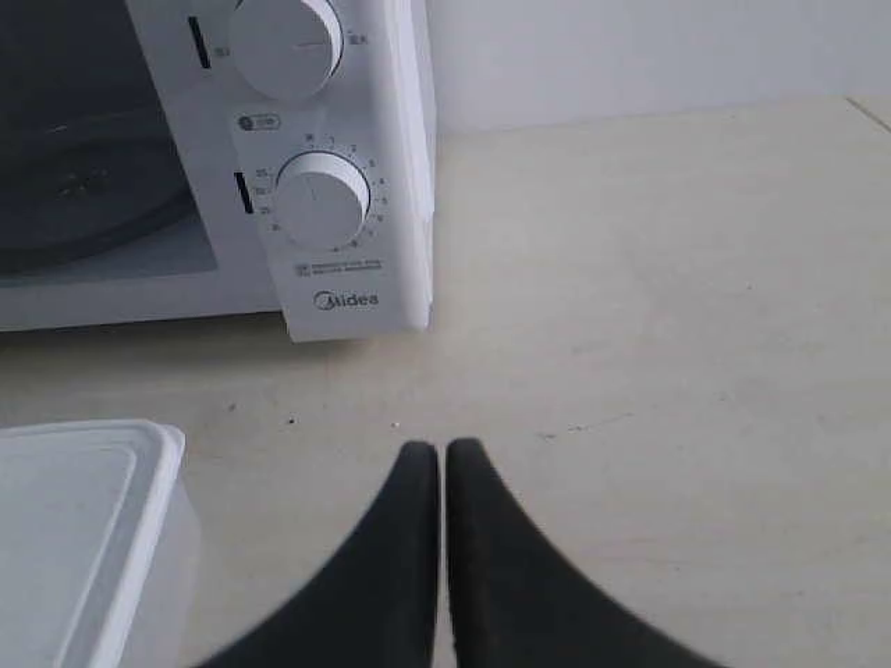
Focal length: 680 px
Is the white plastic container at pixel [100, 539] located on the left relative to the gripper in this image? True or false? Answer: true
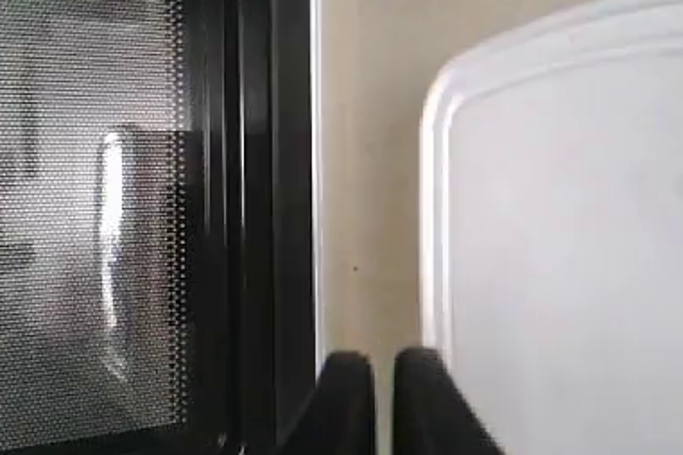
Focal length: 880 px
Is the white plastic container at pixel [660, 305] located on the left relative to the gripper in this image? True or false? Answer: false
